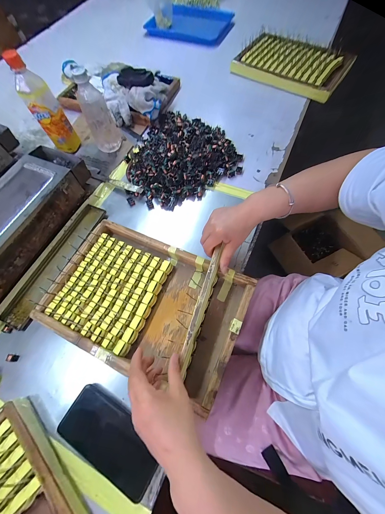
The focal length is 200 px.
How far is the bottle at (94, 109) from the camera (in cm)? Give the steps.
Edge pixels: (71, 69), (120, 147)
Actual span across the view ≈ 23.4 cm
Apparent span = √((120 − 71)² + (147 − 69)²) = 92 px
Depth = focal length × actual span / apparent span = 200 × 23.4 / 92 = 50.9 cm
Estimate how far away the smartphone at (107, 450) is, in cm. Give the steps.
Edge pixels: (73, 402), (152, 477)
Actual span across the view ≈ 16.8 cm
Apparent span = √((152 − 73)² + (477 − 402)²) = 109 px
Depth = focal length × actual span / apparent span = 200 × 16.8 / 109 = 30.8 cm
